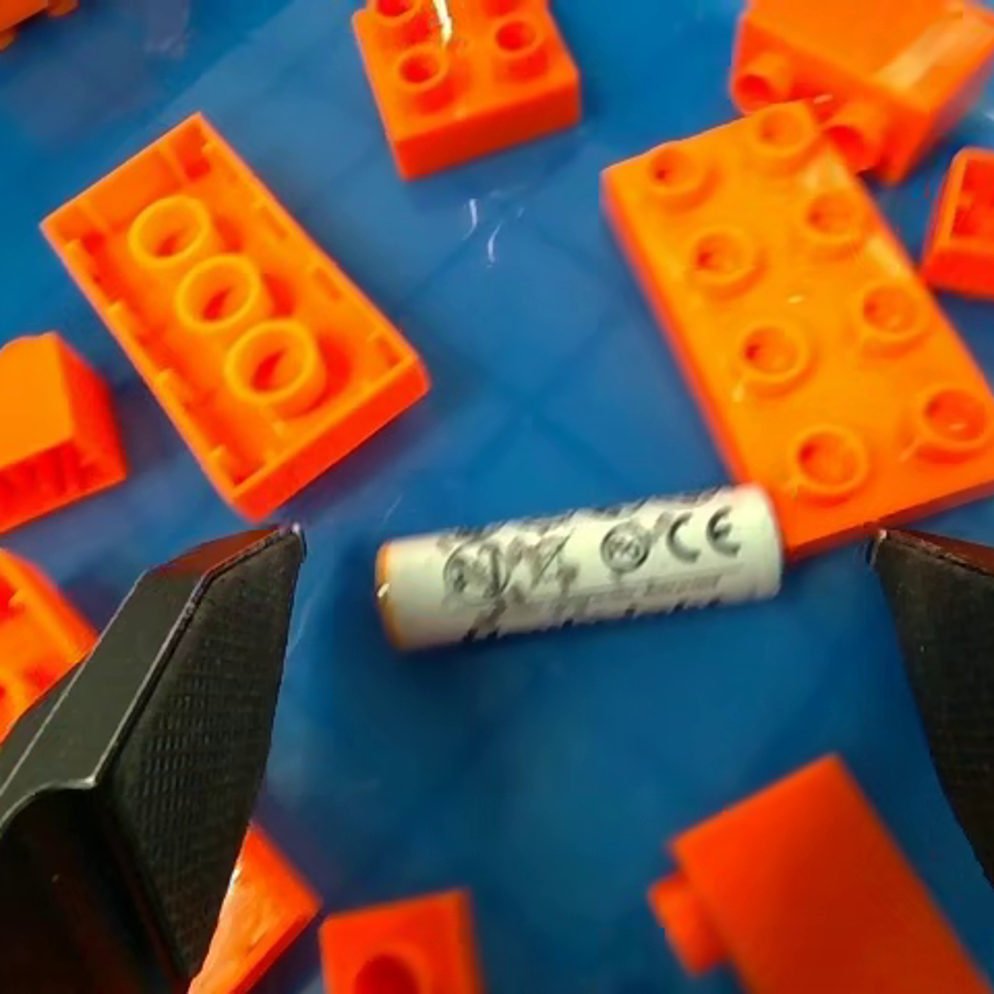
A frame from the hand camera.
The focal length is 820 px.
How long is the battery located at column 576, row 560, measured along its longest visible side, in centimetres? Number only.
4.8
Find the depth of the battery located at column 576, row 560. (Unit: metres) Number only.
0.097
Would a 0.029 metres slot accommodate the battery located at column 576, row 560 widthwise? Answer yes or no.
yes
